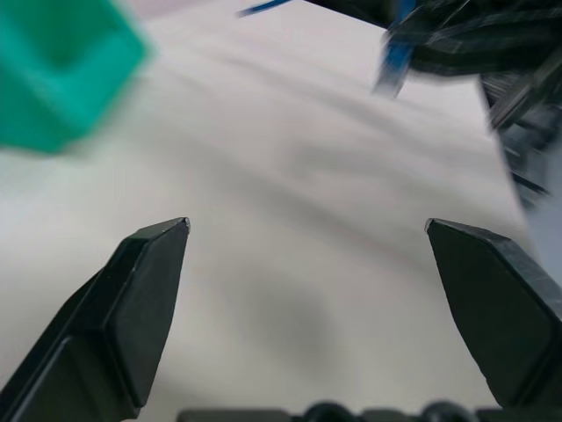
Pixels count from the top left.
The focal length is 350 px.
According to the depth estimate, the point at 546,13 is 13.5 centimeters from the camera.
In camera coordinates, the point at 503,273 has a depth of 7.0 centimeters.
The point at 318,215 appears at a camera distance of 20.2 centimeters.
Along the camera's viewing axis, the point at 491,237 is 8.0 centimeters out.
